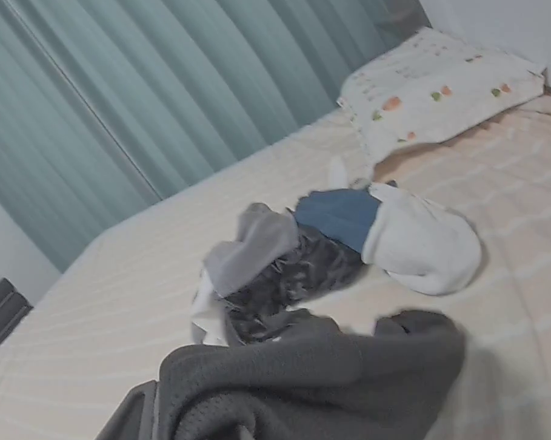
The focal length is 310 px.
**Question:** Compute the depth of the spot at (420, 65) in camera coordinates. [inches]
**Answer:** approx. 32.5 inches

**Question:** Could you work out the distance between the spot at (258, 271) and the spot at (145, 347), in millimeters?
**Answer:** approx. 330 millimeters

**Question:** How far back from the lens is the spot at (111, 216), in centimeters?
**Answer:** approx. 213.5 centimeters

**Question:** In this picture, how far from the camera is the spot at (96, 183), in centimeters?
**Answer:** approx. 198.0 centimeters

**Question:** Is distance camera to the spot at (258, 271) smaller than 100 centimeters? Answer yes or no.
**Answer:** yes

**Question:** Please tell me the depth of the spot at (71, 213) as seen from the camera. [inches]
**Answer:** approx. 85.7 inches

